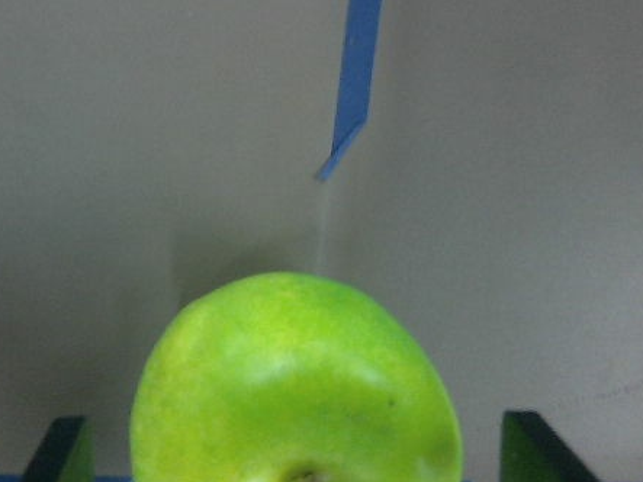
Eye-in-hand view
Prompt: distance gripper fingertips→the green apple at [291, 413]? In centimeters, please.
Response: 1.3 centimeters.

